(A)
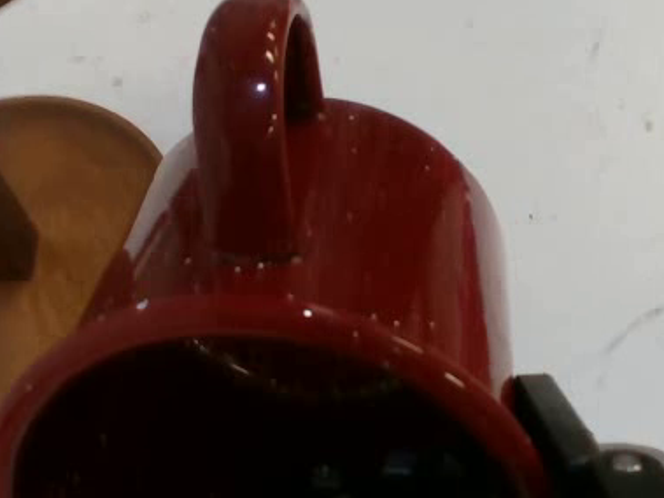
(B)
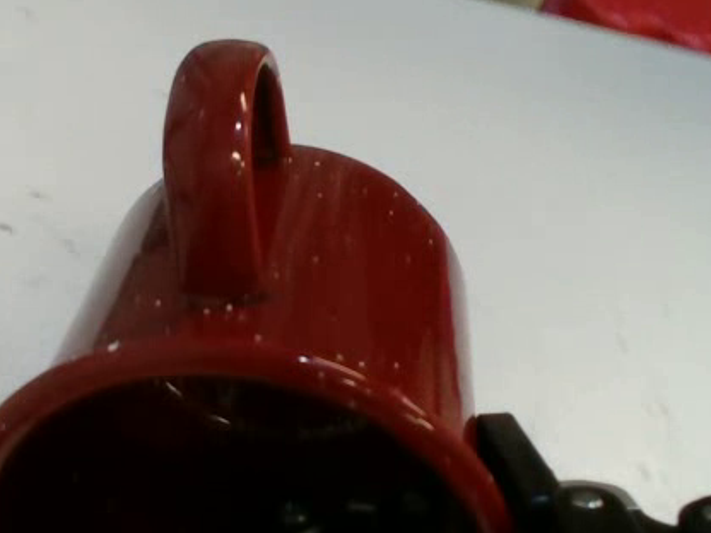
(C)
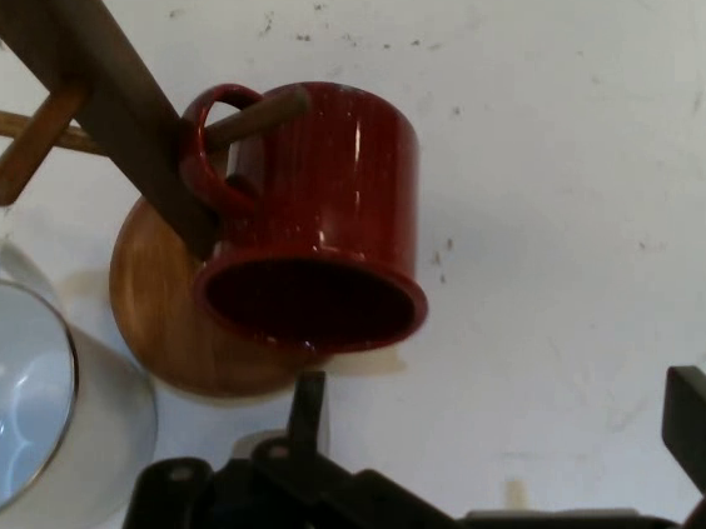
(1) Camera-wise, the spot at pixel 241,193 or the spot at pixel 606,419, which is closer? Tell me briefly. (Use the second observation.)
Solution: The spot at pixel 241,193 is in front.
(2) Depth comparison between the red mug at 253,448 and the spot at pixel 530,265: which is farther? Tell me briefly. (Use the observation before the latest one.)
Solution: The spot at pixel 530,265 lies farther out.
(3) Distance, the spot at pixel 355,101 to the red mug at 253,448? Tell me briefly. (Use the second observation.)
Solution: They're about 35.2 cm apart.
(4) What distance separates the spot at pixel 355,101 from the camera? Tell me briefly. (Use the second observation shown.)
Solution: Roughly 54.1 cm.
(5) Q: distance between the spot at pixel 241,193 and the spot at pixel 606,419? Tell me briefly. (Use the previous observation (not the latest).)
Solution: Estimated: 31.4 cm.
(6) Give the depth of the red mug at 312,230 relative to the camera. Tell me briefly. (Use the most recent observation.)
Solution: Close to 28.3 cm.
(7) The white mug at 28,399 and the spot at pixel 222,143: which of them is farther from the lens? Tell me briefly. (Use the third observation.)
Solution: The white mug at 28,399 lies farther out.
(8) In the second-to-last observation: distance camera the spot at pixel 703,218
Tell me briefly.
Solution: About 52.4 cm from the camera.
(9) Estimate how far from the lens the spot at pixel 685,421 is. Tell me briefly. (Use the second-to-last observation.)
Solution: Somewhere near 42.6 cm.
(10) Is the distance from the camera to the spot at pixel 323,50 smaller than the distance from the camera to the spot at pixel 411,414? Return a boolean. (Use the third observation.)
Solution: False
